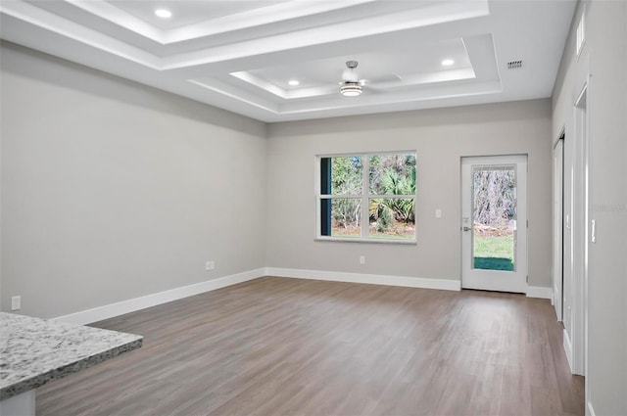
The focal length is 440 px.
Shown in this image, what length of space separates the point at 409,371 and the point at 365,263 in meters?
3.87

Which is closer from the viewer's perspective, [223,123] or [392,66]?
[392,66]

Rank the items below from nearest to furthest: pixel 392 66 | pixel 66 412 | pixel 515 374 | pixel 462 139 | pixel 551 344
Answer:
pixel 66 412
pixel 515 374
pixel 551 344
pixel 392 66
pixel 462 139

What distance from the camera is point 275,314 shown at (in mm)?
5020

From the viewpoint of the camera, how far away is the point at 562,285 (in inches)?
180

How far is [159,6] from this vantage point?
385cm

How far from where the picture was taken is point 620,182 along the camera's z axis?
1.76 m

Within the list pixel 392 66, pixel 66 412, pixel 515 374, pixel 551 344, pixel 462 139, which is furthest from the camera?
pixel 462 139

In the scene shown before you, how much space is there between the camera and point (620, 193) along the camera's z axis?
5.78 feet

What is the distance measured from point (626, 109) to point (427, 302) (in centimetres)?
432

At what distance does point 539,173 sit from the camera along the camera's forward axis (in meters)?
6.02

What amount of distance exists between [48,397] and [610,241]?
3.32 meters

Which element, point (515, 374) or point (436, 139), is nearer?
point (515, 374)

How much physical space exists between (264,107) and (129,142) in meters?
2.25

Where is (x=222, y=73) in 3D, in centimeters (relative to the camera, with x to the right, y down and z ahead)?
(-101, -150, 488)

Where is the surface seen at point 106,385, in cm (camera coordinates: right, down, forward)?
(-144, 123, 303)

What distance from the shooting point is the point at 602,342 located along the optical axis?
2.09 metres

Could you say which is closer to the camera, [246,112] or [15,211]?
[15,211]

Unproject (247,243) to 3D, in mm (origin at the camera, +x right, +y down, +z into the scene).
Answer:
(-1107, 590, 7312)

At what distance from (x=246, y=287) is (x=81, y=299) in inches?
99.9

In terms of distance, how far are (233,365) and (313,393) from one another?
808 mm

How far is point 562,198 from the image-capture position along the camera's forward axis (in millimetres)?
4531

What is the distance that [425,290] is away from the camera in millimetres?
6484
